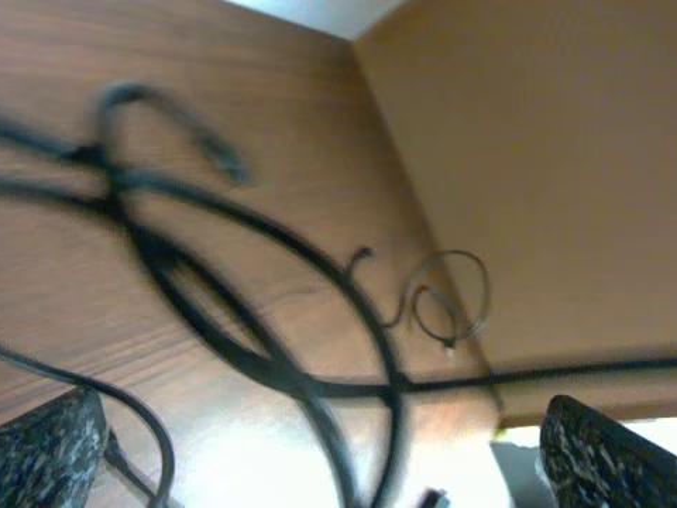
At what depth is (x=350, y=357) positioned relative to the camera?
0.591m

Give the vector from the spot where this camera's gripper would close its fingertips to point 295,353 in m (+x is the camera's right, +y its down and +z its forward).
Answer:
(-0.046, 0.078, 0.420)

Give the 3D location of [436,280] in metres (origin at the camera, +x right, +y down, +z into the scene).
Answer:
(0.185, 0.049, 0.868)

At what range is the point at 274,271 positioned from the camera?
53.3 cm

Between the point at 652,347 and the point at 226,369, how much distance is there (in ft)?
2.363

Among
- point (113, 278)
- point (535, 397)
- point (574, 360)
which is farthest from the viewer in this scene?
point (535, 397)

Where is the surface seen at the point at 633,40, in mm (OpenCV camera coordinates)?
(451, -326, 698)

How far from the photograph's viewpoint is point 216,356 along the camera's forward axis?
433mm

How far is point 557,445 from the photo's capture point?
9.1 centimetres

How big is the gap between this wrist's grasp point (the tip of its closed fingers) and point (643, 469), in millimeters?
55

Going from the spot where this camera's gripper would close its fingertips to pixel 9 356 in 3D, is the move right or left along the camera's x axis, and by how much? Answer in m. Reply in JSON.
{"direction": "left", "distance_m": 0.221}

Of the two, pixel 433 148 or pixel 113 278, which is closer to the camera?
pixel 113 278

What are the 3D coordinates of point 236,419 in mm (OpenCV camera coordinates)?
(-96, 156, 427)

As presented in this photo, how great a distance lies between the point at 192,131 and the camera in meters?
0.506

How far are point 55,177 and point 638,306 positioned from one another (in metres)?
0.851

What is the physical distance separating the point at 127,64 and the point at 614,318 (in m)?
0.827

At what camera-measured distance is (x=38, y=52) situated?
39.4 centimetres

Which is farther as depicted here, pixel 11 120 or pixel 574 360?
pixel 574 360

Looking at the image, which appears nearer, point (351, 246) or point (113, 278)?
point (113, 278)

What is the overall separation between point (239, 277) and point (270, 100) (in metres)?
0.283

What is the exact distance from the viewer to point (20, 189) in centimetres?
34.6

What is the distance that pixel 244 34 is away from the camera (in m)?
0.648

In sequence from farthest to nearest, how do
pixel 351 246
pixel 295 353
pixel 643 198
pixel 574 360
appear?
pixel 574 360, pixel 643 198, pixel 351 246, pixel 295 353

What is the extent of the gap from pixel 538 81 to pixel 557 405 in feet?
2.678

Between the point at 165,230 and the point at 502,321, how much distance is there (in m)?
0.691

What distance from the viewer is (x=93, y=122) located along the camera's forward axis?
16.31 inches

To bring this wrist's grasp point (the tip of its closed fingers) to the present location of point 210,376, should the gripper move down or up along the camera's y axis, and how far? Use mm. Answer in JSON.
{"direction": "down", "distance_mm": 79}
